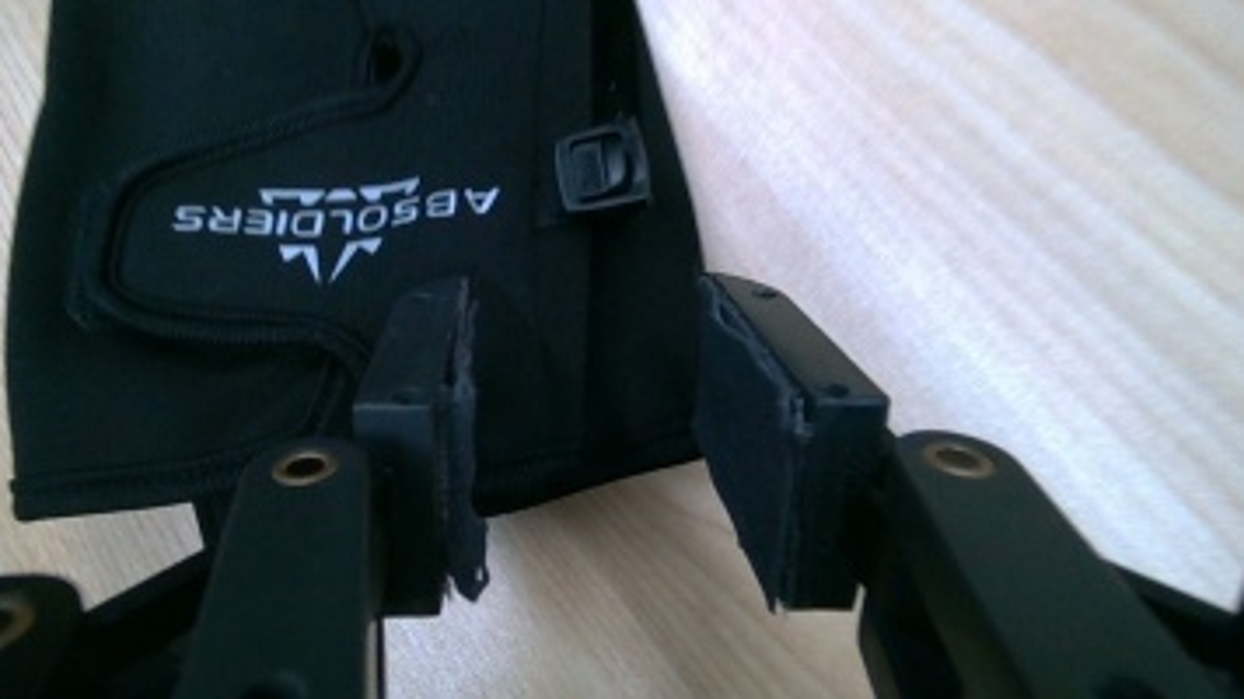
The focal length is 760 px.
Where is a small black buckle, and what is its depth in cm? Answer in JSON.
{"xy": [599, 155], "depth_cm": 10.9}
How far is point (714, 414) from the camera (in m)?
0.092
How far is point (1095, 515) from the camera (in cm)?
12.0
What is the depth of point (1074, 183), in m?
0.134
